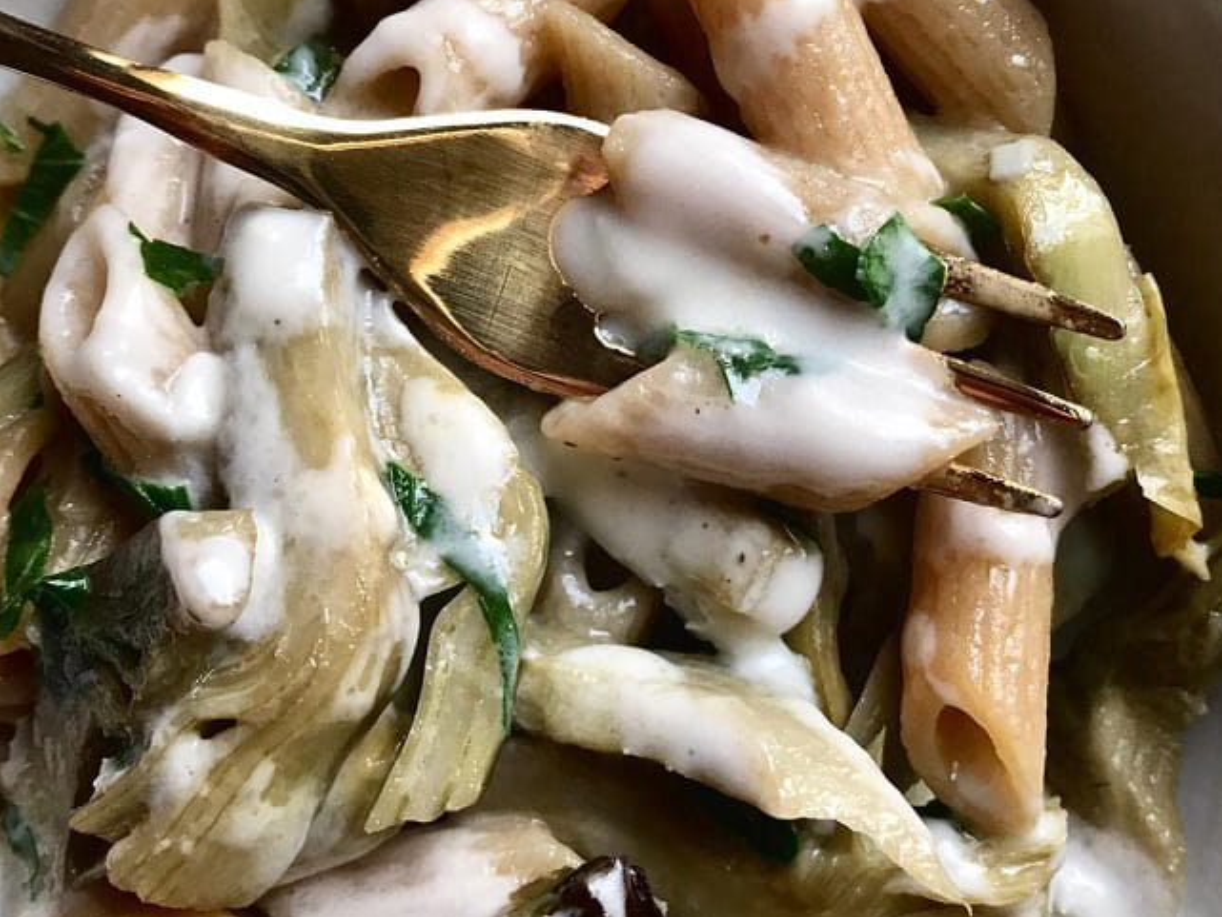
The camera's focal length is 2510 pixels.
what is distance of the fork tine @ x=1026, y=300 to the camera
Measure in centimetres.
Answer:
The fork tine @ x=1026, y=300 sits about 20.3 cm away.
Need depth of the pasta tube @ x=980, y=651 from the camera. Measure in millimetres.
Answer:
Roughly 206 mm from the viewpoint.
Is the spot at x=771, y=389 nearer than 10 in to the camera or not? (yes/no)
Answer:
yes
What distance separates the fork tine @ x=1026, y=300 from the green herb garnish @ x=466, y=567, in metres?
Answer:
The distance is about 0.050 m.
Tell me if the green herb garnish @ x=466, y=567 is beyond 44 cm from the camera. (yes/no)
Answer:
no
